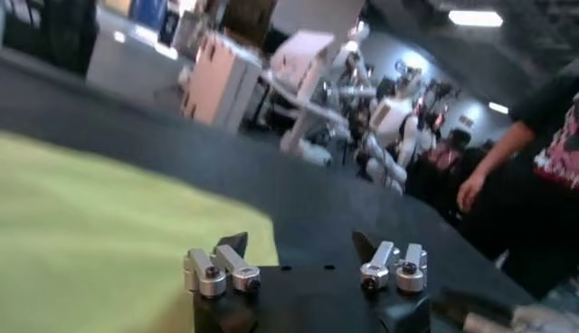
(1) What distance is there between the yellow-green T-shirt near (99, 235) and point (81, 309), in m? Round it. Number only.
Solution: 0.07
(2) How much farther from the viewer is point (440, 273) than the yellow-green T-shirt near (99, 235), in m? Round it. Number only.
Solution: 0.24
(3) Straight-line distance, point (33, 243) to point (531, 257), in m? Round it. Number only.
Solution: 1.35
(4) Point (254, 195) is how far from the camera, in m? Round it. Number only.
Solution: 0.41
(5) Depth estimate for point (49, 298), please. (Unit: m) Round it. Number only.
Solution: 0.18
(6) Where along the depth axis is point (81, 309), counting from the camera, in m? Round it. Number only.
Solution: 0.18
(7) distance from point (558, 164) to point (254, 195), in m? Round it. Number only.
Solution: 1.09
